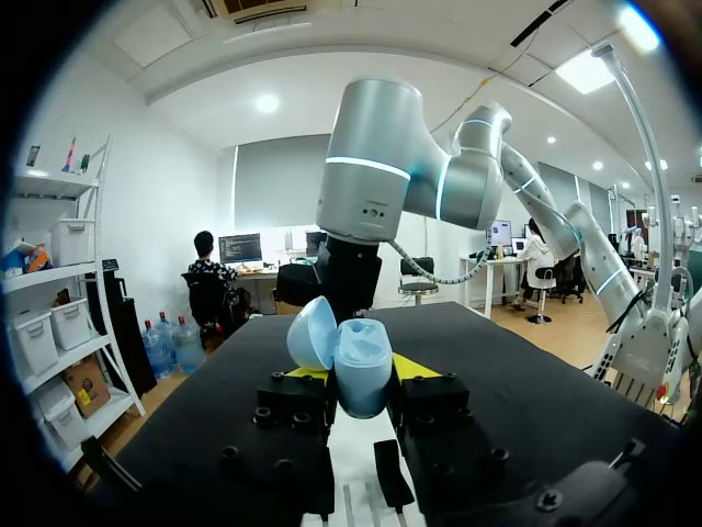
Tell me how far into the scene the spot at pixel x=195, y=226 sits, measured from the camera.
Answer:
224.8 cm
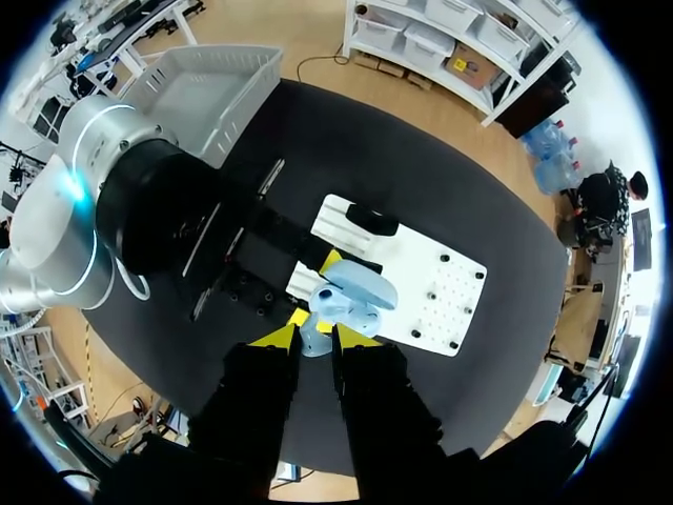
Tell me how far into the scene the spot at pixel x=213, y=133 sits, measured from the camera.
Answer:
24.2 cm
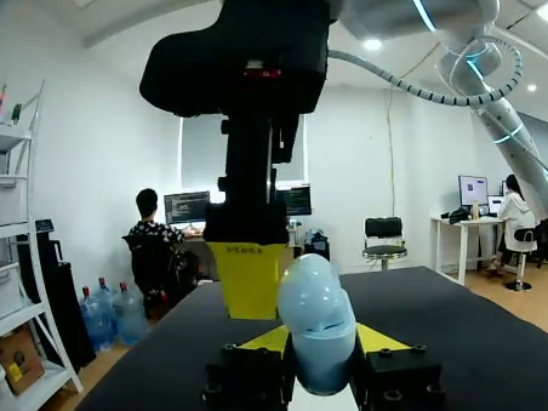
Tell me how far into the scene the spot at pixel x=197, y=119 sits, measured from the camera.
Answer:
305.8 cm
